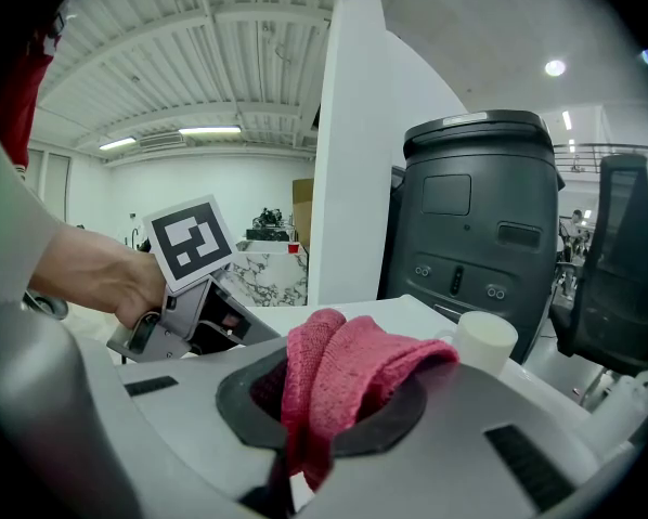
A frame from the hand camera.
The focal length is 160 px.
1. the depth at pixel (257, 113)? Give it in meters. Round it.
Around 2.2 metres.
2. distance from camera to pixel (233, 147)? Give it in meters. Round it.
Around 3.1 metres.
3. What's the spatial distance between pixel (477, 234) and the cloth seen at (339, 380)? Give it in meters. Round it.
Around 0.5 metres.
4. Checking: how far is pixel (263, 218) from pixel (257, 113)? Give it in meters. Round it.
Around 2.0 metres.
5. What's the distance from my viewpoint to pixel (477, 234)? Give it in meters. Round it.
Around 0.4 metres.
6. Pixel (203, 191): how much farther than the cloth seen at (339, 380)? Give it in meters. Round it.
Around 3.2 metres.
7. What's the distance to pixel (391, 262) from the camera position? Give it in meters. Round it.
Around 0.6 metres.
